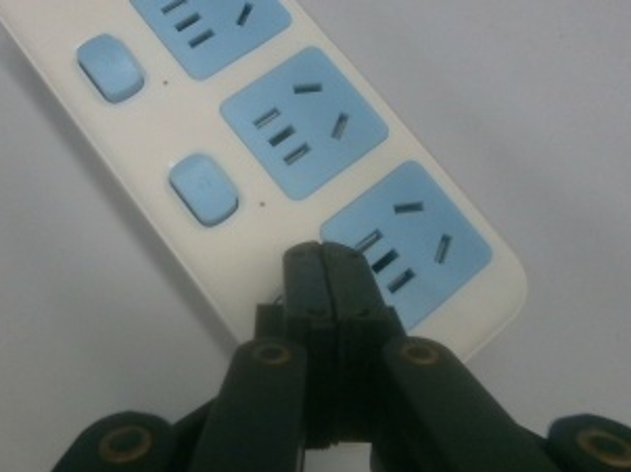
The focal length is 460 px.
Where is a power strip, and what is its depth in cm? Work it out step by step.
Location: (262, 155)
Edge pixels: (159, 235), (357, 71)
Span in the image = √((357 - 159)² + (235 - 71)²) = 257 px
Real span ≈ 7.0 cm
Distance = focal length × real span / span in the image = 460 × 7.0 / 257 = 12.5 cm
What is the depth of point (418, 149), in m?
0.12
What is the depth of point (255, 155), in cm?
11.8
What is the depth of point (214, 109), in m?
0.12
